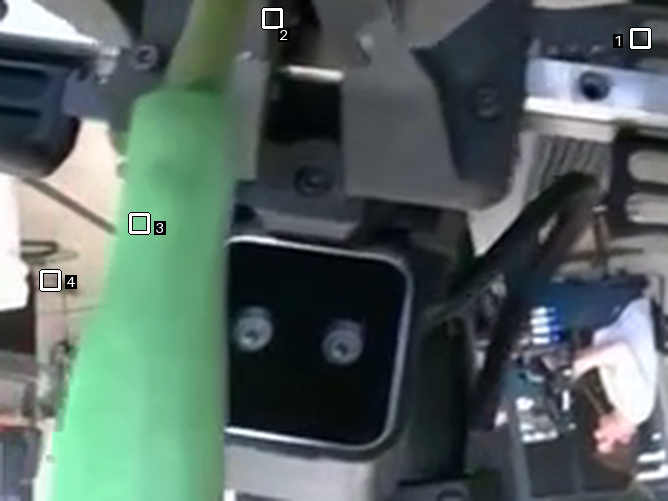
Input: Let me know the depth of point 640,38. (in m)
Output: 0.177 metres.
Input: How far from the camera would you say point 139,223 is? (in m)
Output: 0.092 metres.
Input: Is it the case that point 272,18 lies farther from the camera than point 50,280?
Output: No.
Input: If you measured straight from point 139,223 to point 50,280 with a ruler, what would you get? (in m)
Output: 5.572 metres.
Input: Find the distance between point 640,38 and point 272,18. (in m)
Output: 0.076 metres.
